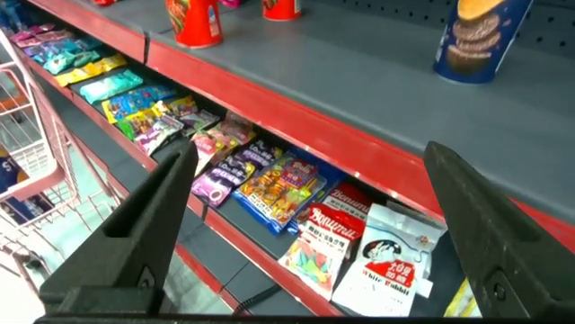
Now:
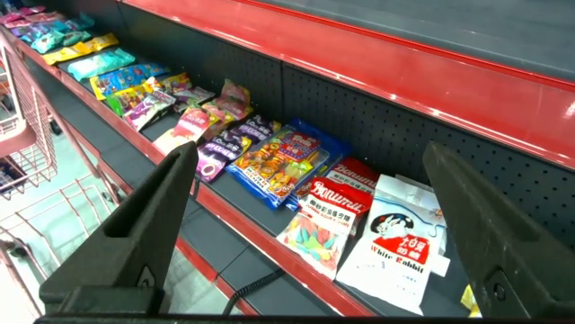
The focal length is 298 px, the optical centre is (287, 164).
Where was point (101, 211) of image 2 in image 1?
hidden
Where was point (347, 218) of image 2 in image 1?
[341, 244]
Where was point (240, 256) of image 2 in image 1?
[241, 270]
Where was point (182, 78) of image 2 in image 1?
[188, 101]
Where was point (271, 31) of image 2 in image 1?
[276, 115]
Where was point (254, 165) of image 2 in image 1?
[258, 191]
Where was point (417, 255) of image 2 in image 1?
[403, 279]
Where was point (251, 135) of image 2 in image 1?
[254, 161]
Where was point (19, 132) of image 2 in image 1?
[51, 172]
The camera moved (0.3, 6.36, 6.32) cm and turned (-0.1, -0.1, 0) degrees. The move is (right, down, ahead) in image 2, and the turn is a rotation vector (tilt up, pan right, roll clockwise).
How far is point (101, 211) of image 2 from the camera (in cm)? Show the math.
Same point in image 1: hidden, so can't triangulate
Estimated depth ≈ 121.6 cm
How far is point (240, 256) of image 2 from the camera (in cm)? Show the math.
Same point in image 1: (241, 270)
Lens distortion: small
With the camera's turn undone = (241, 270) rotated by (0.1, 0.1, 0) degrees = (242, 269)
Parallax in y = 269 - 256 = 13 px
Pixels from centre = 269 - 164 = 105 px
Depth = (focal length · move down - pixels from centre · move ahead) / parallax = (298 · 6.36 - 105 · 6.32) / 13 = (1895.28 - 663.6) / 13 = 1231.68 / 13 = 94.7 cm
